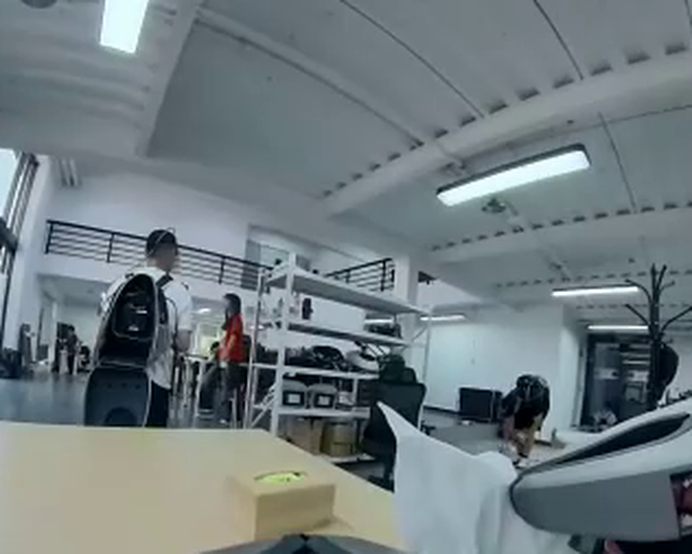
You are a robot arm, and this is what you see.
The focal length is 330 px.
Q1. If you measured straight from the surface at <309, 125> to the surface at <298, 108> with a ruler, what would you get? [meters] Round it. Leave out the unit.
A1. 0.20

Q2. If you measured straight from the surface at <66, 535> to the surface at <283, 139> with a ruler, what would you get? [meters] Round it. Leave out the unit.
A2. 2.89

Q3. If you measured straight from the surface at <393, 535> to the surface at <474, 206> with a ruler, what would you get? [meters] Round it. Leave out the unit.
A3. 3.51

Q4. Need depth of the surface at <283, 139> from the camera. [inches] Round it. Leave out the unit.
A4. 108

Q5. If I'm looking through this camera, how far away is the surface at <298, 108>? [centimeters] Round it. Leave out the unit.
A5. 240

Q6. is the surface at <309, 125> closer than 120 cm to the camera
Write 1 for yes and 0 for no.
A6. 0

